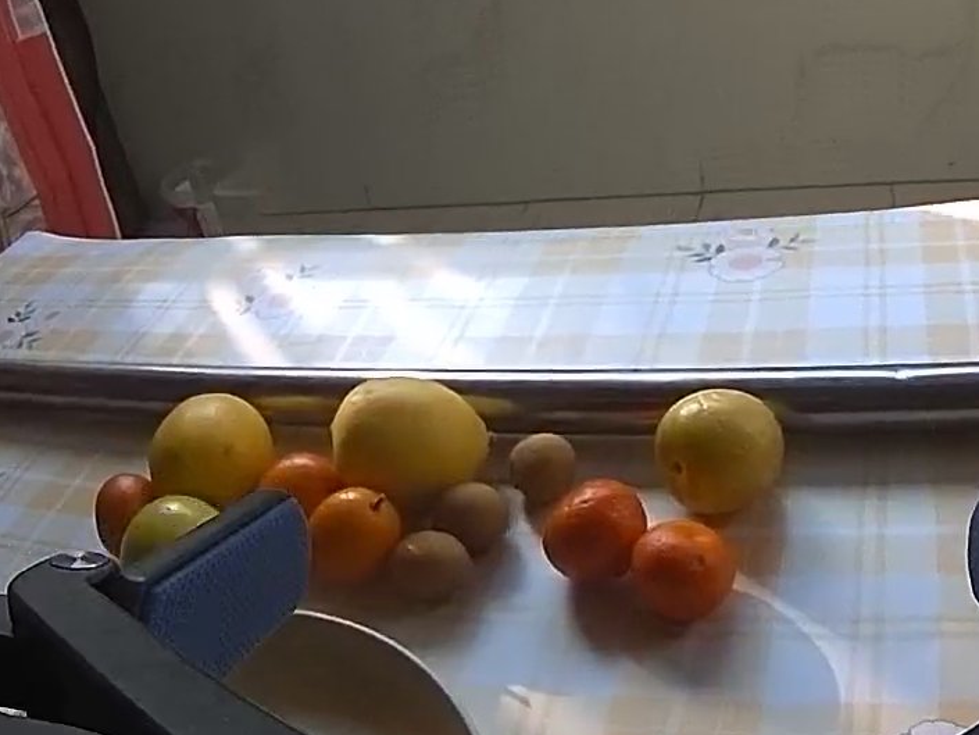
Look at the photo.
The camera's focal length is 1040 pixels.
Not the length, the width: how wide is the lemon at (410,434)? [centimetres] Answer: 6.2 cm
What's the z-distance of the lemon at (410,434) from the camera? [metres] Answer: 0.390 m
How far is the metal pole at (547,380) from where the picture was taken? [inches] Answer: 17.0 in
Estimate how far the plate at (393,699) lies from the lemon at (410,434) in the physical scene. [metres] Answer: 0.110 m
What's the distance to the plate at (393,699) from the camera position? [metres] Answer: 0.311 m
